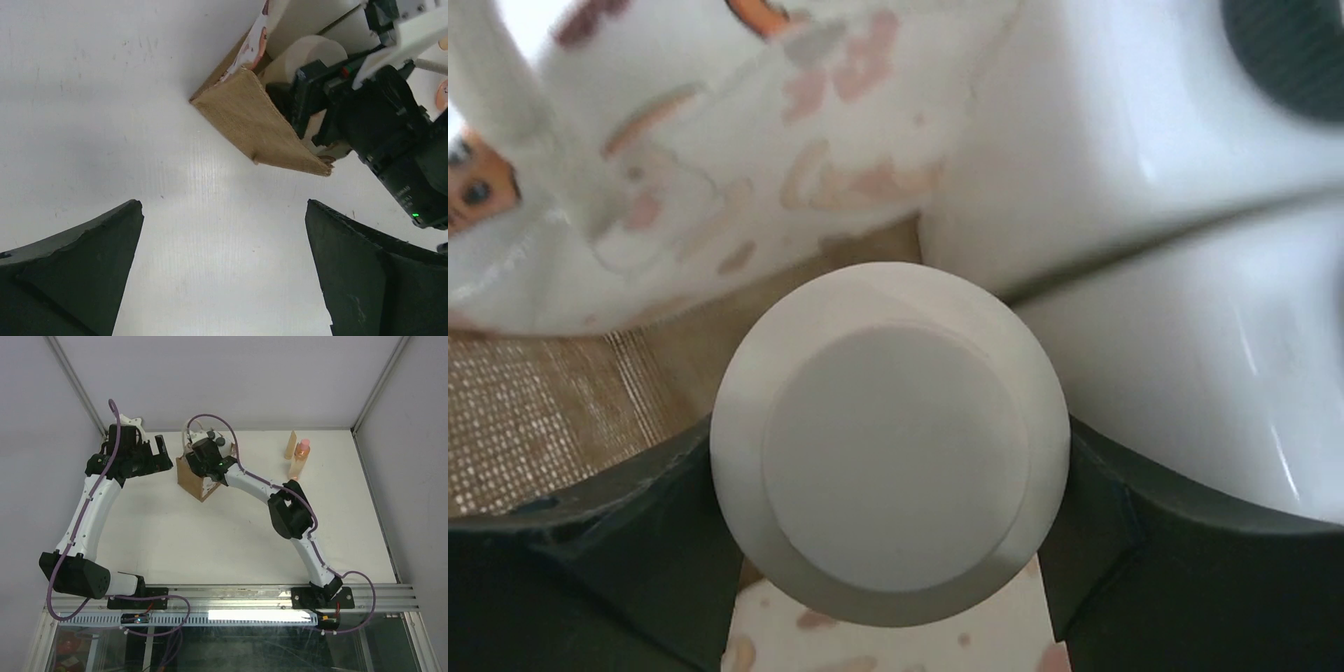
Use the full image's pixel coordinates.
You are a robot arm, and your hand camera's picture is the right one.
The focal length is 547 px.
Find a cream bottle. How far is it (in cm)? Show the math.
Position in the image: (890, 463)
Endpoints: (809, 608), (971, 284)
Apparent size = sqrt((971 - 809)^2 + (608 - 284)^2) = 362 px
True size ≈ 6.0 cm
Depth = focal length * true size / apparent size = 547 * 6.0 / 362 = 9.1 cm
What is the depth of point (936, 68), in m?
0.12
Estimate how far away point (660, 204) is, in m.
0.13
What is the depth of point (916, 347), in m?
0.08
